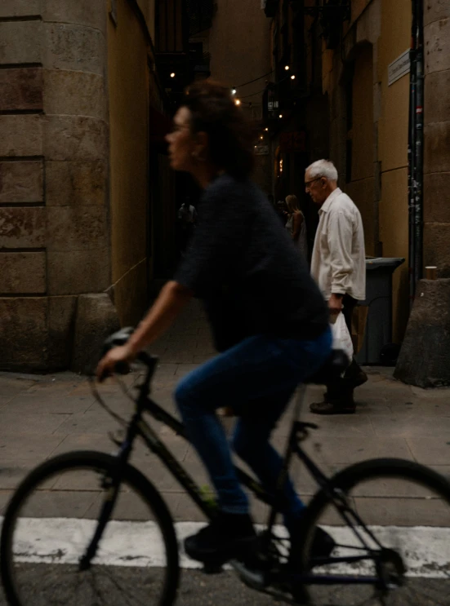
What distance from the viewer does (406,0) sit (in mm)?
8375

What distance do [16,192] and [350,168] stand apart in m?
6.38

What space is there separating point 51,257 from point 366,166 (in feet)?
17.0

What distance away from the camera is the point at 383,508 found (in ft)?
8.64

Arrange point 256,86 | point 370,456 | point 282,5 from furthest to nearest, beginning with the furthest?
1. point 256,86
2. point 282,5
3. point 370,456

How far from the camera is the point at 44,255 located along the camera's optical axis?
24.7 feet

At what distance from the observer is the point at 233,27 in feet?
116

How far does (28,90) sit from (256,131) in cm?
514

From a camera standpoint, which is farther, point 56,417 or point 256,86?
point 256,86

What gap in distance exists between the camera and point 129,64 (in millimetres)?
10531

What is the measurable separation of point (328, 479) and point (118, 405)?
3.92m

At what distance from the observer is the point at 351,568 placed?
2.79 m

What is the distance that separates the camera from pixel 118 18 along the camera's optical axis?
30.7 feet

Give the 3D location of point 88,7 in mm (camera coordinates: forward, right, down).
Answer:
(7566, -1265, -2742)

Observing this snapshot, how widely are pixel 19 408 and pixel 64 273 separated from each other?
65.1 inches

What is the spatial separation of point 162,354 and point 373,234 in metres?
3.13

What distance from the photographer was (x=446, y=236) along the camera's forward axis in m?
7.12

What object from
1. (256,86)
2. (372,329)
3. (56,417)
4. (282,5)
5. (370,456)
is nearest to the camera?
(370,456)

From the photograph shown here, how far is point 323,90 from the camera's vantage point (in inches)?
592

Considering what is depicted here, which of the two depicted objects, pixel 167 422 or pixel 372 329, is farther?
pixel 372 329

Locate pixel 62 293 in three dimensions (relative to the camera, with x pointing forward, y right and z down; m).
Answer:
(7.62, -1.52, -0.09)

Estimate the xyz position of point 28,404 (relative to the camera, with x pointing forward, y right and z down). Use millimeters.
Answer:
(6492, -1566, 812)

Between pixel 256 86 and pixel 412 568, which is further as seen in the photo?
pixel 256 86
